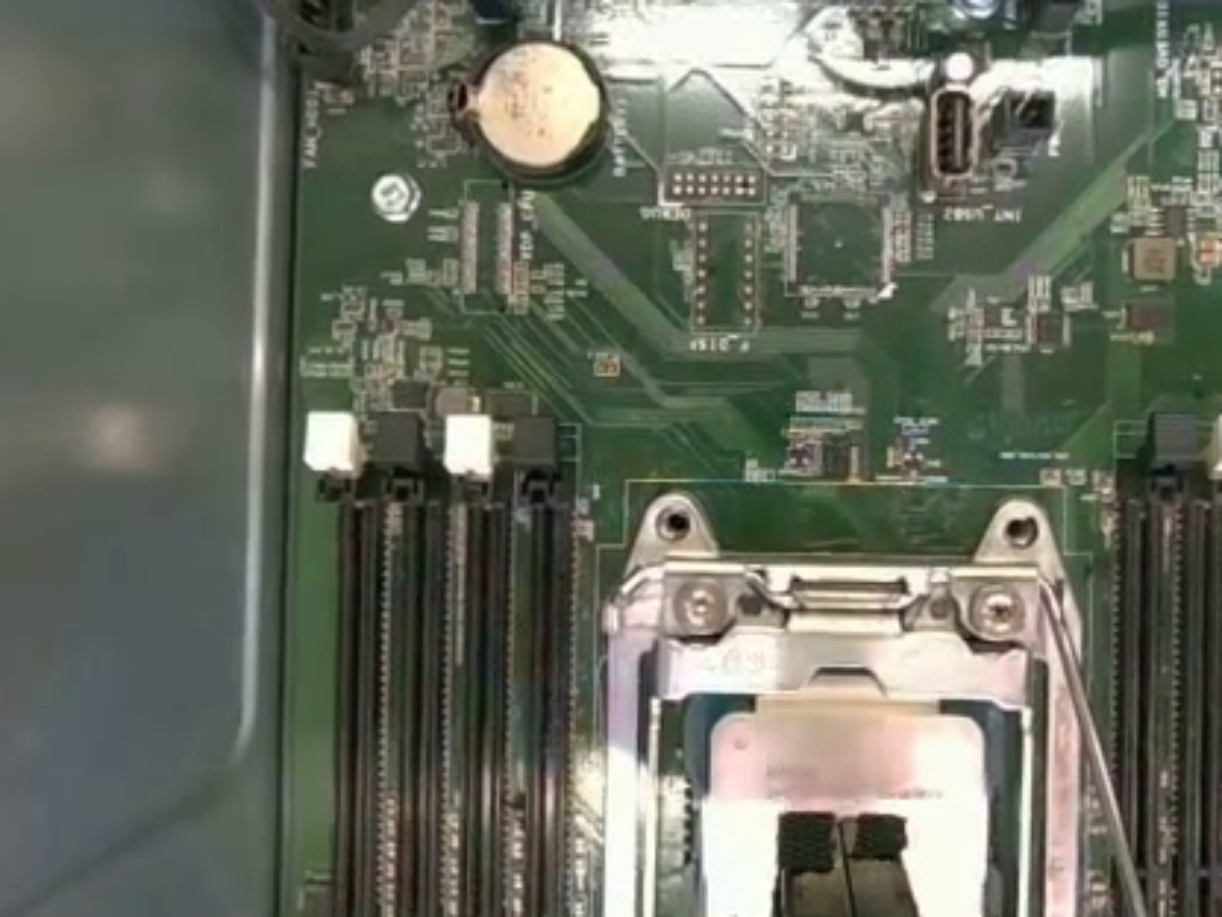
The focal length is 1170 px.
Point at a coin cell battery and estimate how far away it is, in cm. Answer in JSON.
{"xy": [541, 107], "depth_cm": 18.4}
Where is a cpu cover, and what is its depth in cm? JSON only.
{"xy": [829, 615], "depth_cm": 18.2}
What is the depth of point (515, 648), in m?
0.186
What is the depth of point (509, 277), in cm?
18.9
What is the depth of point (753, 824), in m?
0.178
